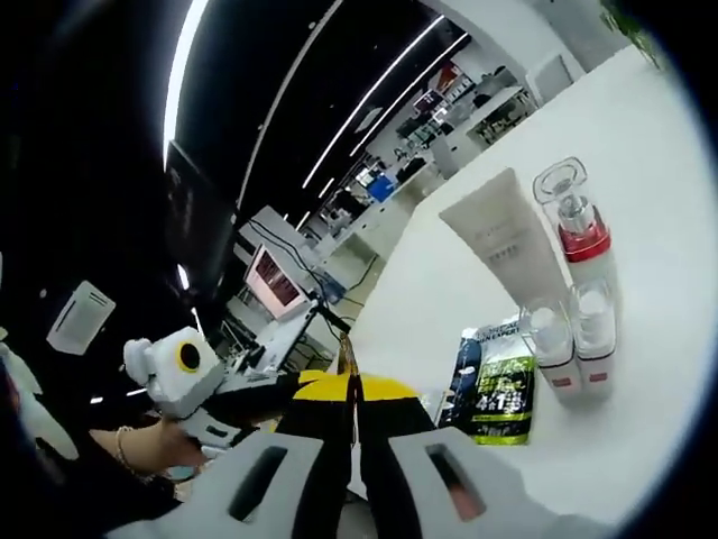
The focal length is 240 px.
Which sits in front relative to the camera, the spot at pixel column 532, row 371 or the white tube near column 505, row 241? The nearer one is the white tube near column 505, row 241.
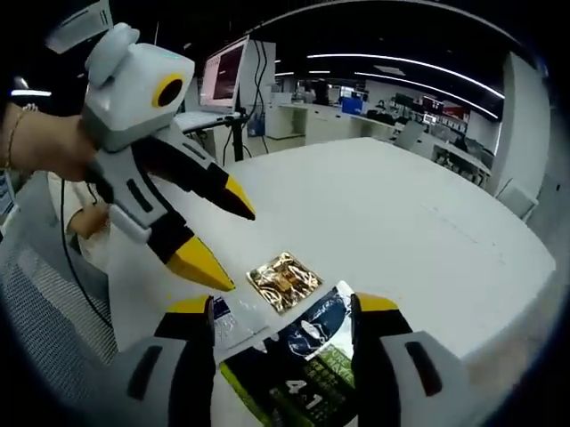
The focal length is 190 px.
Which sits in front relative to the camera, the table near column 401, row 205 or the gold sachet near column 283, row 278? The nearer one is the gold sachet.
